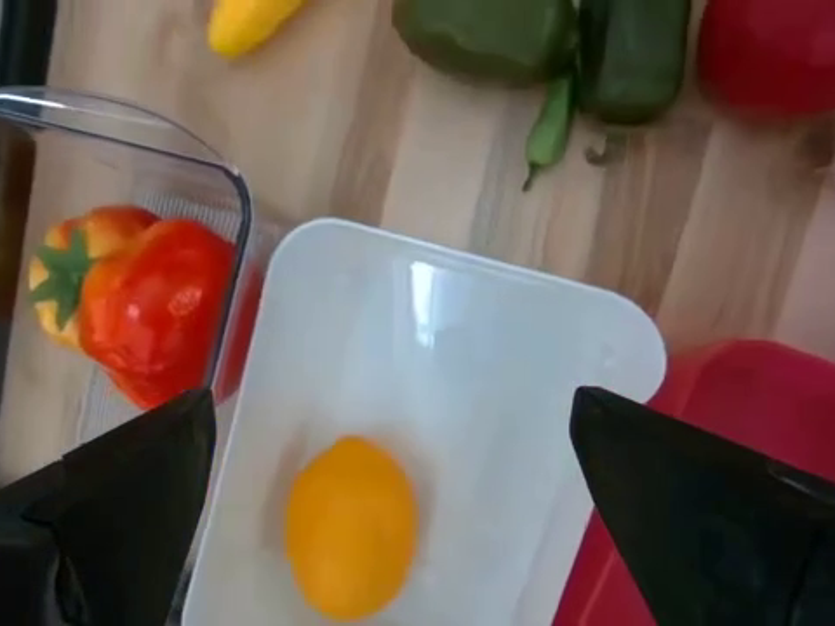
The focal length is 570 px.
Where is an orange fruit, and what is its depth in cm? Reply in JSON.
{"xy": [350, 524], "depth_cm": 23.5}
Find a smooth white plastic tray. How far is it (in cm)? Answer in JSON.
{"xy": [475, 400], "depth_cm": 26.6}
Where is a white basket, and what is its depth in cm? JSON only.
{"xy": [510, 348], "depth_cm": 25.8}
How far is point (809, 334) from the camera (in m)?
0.225
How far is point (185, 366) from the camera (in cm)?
21.4
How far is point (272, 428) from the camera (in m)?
0.253
